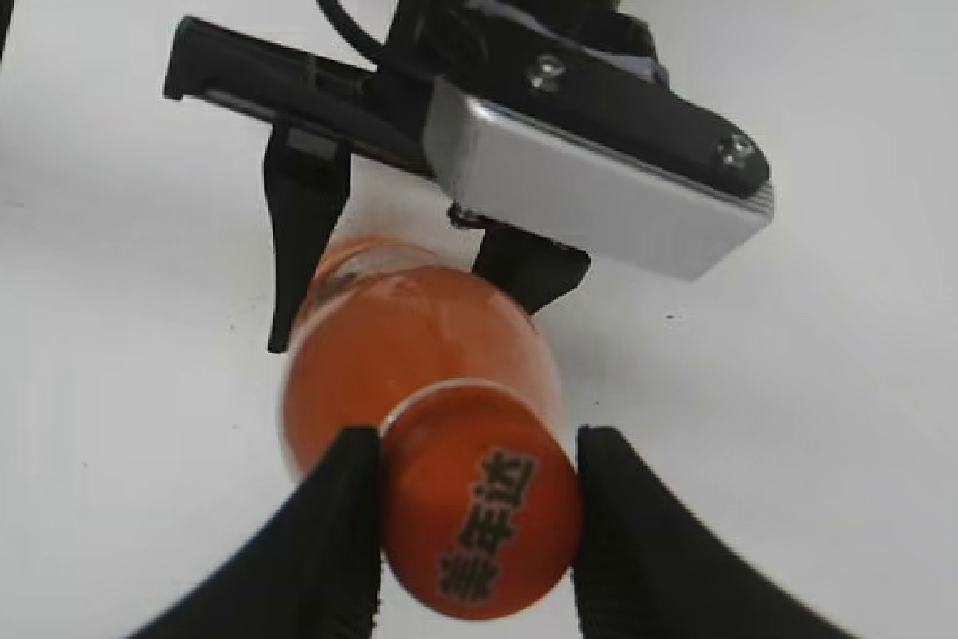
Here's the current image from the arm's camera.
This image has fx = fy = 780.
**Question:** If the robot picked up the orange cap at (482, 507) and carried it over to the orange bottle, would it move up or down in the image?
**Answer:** up

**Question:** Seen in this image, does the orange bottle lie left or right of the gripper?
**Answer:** left

